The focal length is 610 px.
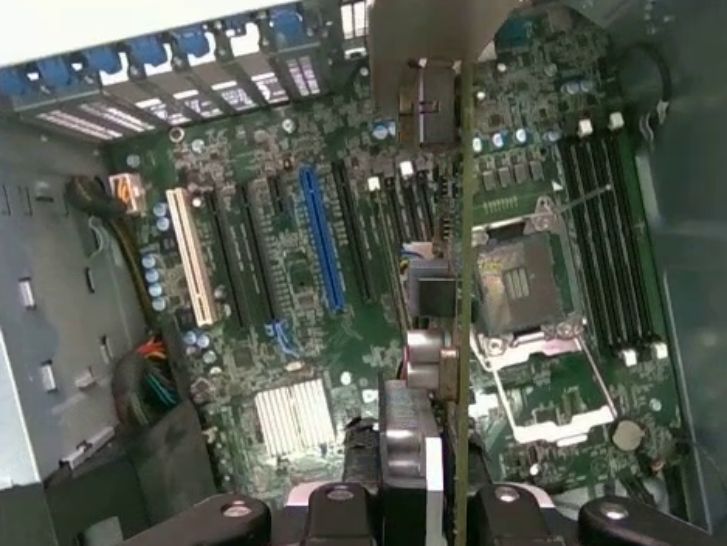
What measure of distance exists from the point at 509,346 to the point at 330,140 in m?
0.173

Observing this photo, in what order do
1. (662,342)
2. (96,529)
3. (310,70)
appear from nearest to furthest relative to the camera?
(96,529)
(310,70)
(662,342)

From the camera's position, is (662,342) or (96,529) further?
(662,342)

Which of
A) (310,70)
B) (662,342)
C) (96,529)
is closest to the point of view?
(96,529)

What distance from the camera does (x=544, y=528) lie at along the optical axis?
0.318 ft

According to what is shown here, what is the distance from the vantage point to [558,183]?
386mm

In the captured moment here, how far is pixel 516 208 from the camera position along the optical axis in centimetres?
38.8

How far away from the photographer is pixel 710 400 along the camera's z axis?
35.9 centimetres

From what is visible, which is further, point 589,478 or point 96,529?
point 589,478

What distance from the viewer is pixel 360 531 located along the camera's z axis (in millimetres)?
94

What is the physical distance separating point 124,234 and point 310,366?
0.465 ft

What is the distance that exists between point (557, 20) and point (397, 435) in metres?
0.314

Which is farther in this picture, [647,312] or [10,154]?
[647,312]

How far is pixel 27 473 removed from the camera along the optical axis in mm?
251

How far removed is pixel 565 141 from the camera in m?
0.382

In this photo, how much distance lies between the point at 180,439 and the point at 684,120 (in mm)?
324

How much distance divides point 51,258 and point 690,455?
40.2 centimetres

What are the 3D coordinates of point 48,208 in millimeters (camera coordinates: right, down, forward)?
(-157, -32, 308)

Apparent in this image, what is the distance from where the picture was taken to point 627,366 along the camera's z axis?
1.295 feet

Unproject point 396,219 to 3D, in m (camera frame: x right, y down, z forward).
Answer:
(0.021, -0.034, 0.386)

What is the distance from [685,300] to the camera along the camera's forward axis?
362 mm

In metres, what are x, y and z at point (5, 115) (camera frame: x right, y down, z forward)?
(-0.165, -0.073, 0.282)

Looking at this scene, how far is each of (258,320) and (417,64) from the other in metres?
0.293
